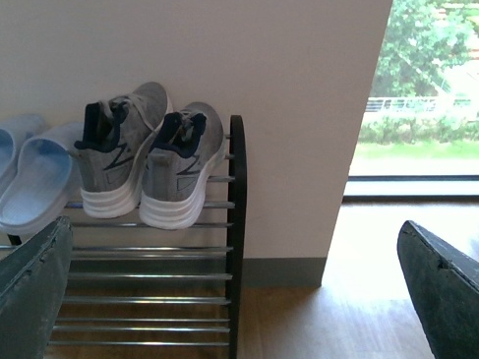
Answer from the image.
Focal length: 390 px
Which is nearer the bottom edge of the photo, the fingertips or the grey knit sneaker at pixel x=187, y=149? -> the fingertips
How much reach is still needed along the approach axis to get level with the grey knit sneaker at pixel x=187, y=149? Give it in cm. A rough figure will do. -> around 32 centimetres
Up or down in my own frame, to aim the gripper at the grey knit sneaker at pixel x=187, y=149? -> down
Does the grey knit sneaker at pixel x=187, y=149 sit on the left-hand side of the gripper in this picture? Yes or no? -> yes
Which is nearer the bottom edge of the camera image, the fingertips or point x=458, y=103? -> the fingertips
